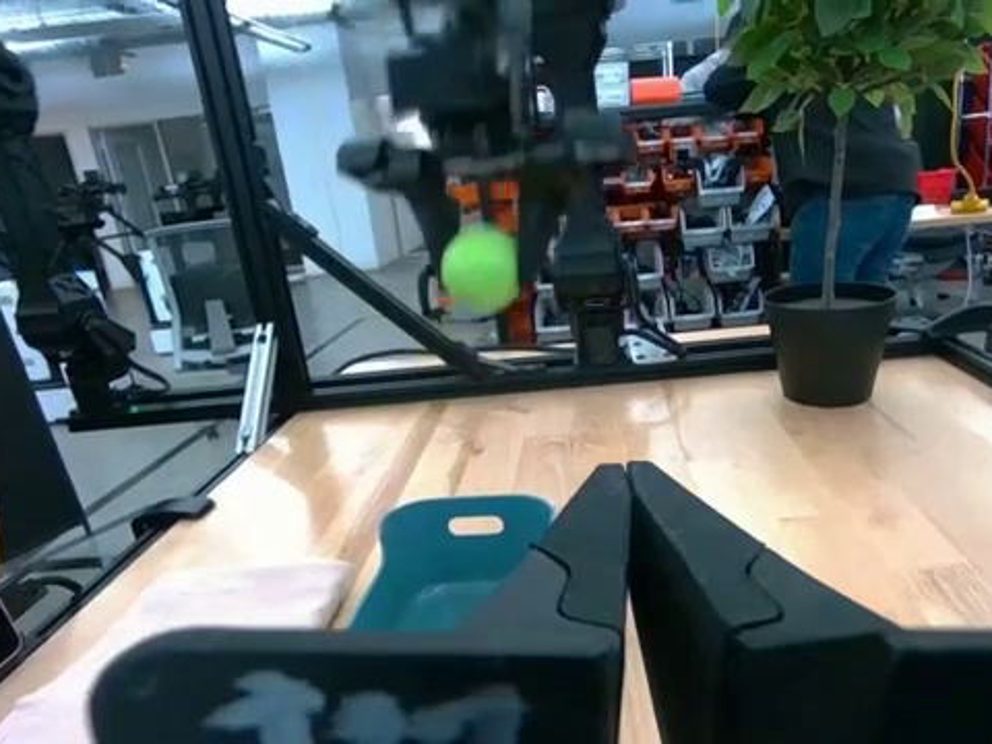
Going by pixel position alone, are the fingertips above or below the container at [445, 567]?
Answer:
Above
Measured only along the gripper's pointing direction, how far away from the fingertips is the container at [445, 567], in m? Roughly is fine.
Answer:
Approximately 0.24 m
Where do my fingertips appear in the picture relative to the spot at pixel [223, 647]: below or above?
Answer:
Above
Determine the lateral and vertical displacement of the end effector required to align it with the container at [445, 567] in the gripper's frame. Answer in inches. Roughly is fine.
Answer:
3 in left; 8 in down
